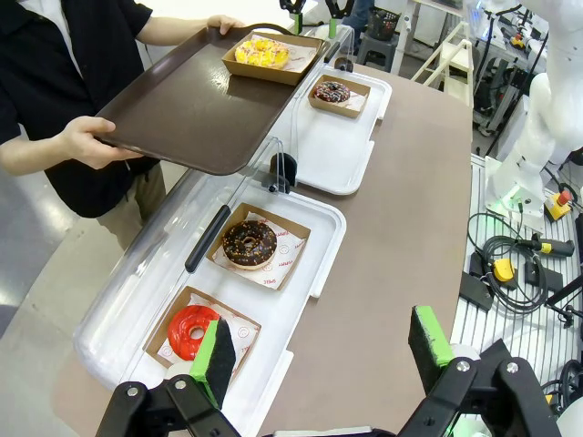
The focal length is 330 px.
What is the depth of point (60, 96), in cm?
48.5
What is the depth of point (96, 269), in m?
1.49
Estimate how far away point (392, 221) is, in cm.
63.8
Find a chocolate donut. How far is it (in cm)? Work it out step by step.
Position in the image: (250, 243)
Edge pixels: (222, 244), (276, 244)
Span in pixels = 276 - 222 = 54 px
True span ≈ 9.3 cm
Depth = focal length · true span / span in pixels = 330 · 9.3 / 54 = 56.8 cm
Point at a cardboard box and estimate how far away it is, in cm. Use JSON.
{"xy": [359, 88], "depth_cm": 85.2}
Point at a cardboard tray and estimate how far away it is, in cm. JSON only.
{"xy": [240, 214], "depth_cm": 59.9}
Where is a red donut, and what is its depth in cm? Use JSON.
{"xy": [191, 318], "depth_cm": 48.3}
